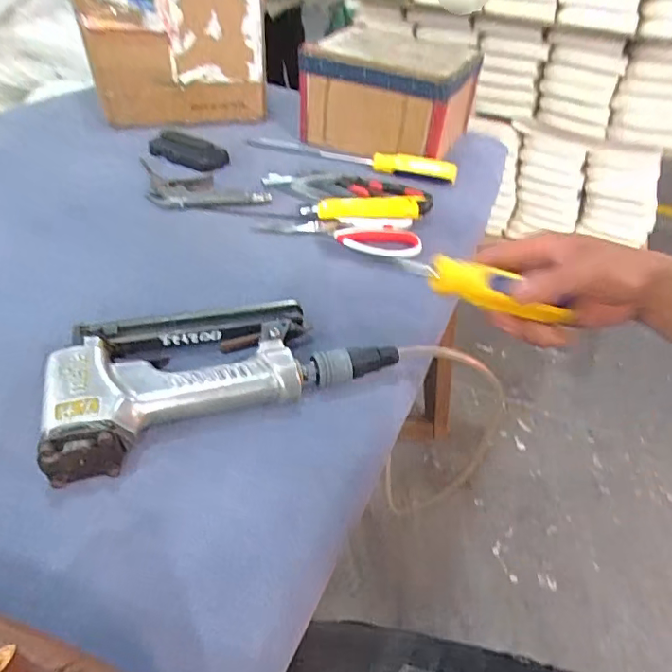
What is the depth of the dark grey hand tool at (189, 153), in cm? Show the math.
Opposite edges: (151, 139), (228, 164)
True span across the line of sight ≈ 10.9 cm
Apparent span = √((228 - 151)² + (164 - 139)²) = 81 px
Focal length ≈ 530 px
Distance from the camera = focal length × true span / apparent span = 530 × 10.9 / 81 = 71.3 cm
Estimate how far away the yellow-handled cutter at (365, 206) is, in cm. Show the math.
Opposite edges: (301, 208), (429, 207)
True span across the line of sight ≈ 14.8 cm
Apparent span = √((429 - 301)² + (208 - 207)²) = 128 px
Distance from the camera = focal length × true span / apparent span = 530 × 14.8 / 128 = 61.3 cm
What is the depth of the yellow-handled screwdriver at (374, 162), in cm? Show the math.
Opposite edges: (248, 141), (457, 174)
True span across the line of sight ≈ 29.3 cm
Apparent span = √((457 - 248)² + (174 - 141)²) = 212 px
Distance from the camera = focal length × true span / apparent span = 530 × 29.3 / 212 = 73.2 cm
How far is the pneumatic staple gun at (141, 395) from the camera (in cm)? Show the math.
Opposite edges: (52, 484), (397, 347)
True span across the line of sight ≈ 28.4 cm
Apparent span = √((397 - 52)² + (484 - 347)²) = 371 px
Distance from the camera = focal length × true span / apparent span = 530 × 28.4 / 371 = 40.6 cm
